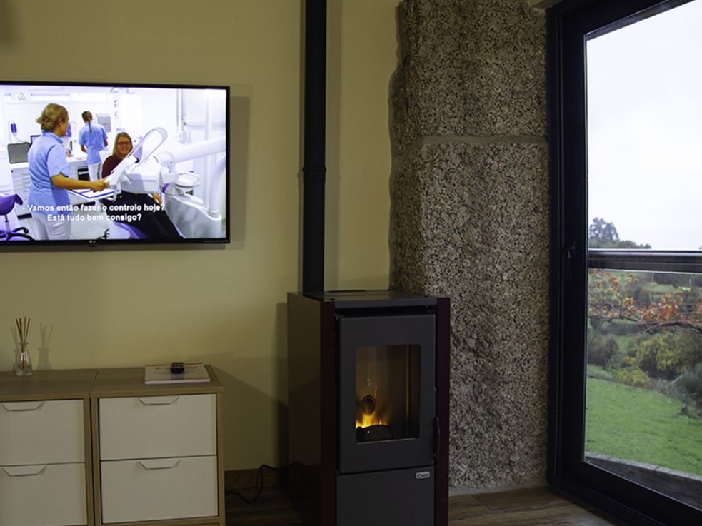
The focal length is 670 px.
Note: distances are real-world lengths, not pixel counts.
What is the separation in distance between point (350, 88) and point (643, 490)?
2.02 metres

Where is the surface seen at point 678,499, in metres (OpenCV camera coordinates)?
(1.15, 0.83, 2.48)

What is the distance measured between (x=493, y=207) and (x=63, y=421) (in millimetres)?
1885

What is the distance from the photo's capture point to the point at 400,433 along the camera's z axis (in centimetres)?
255

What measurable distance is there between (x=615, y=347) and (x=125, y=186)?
80.8 inches

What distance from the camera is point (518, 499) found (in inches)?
114

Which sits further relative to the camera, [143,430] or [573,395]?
[573,395]

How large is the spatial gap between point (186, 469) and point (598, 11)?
2.39 meters

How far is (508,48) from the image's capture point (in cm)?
291

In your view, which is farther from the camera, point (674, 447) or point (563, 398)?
point (563, 398)

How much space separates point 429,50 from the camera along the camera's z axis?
284 centimetres

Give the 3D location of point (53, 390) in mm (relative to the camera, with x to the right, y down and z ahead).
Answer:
(-1073, 459, 2385)

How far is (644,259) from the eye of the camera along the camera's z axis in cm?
259

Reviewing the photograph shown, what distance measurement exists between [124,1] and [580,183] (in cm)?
206

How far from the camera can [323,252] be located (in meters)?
2.94

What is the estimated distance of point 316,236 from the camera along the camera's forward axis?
288 cm

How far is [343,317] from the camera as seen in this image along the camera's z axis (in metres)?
2.41

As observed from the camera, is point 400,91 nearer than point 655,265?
No

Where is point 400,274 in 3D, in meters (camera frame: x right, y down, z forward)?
(0.22, 0.05, 3.03)

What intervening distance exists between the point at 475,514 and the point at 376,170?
59.9 inches

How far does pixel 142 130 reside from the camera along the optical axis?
2664 millimetres
